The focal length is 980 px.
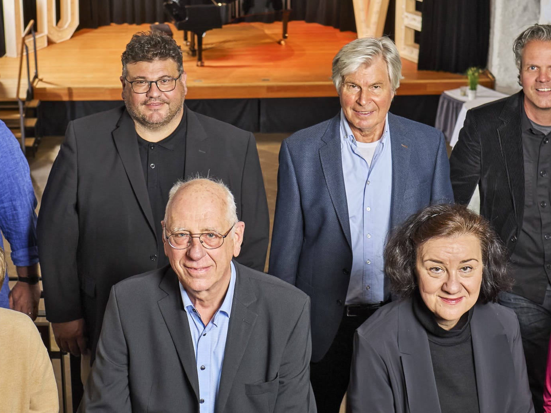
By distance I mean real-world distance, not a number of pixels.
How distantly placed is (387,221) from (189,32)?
9745 millimetres

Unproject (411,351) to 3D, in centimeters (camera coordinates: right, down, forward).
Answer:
(32, 34, 226)

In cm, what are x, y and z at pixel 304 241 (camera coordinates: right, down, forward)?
(8, 10, 281)

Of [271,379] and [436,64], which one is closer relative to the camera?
[271,379]

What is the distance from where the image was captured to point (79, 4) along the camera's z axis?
13.0 meters

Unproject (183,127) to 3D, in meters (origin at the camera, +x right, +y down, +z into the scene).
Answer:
(-0.26, -0.23, 2.79)

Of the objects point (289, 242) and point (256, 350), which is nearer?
point (256, 350)

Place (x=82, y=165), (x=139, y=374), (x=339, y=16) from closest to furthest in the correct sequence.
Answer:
(x=139, y=374) < (x=82, y=165) < (x=339, y=16)

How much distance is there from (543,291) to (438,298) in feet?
2.67

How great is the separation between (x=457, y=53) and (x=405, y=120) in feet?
26.9

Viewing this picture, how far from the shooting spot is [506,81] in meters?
10.2

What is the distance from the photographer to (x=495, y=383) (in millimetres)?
2294

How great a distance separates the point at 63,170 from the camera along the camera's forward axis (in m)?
2.74

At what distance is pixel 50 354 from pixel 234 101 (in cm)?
707

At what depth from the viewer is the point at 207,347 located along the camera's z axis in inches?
88.6

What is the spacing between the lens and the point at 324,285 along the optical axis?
2.76 metres

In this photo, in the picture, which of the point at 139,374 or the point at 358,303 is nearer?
the point at 139,374

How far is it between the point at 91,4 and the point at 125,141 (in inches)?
428

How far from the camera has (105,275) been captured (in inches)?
110

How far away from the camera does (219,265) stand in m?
2.17

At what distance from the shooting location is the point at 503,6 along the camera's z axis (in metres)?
10.0

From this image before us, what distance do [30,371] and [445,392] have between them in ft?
3.25

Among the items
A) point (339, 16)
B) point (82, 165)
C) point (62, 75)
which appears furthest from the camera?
point (339, 16)
